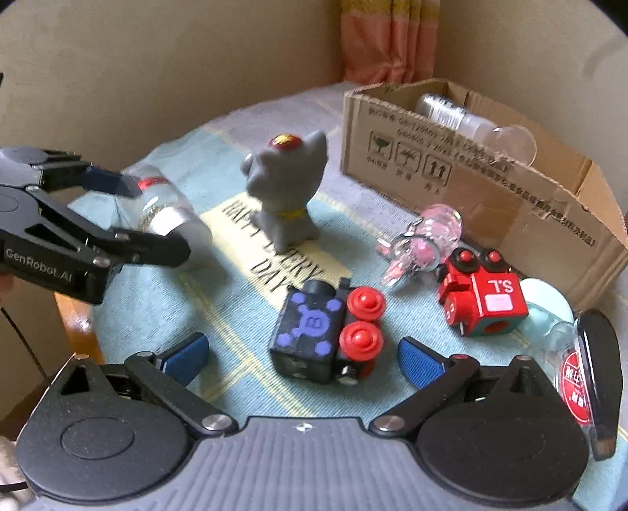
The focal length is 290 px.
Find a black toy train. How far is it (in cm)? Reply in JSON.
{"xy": [328, 336], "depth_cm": 12.6}
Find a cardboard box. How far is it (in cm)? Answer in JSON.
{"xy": [500, 192], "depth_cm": 15.8}
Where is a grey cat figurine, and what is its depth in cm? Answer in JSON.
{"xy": [284, 176], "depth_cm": 15.7}
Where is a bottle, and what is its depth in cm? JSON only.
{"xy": [515, 142], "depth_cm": 25.1}
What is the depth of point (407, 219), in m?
0.219
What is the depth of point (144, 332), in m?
0.152
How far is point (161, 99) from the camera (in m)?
0.429
